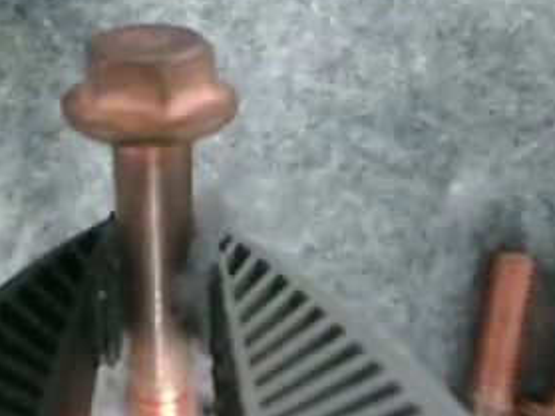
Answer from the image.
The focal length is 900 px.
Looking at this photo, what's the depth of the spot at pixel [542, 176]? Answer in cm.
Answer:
18.2 cm.
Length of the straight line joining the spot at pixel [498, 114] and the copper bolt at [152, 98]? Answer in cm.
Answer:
9.1 cm.
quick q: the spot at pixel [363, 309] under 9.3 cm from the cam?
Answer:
Nope.
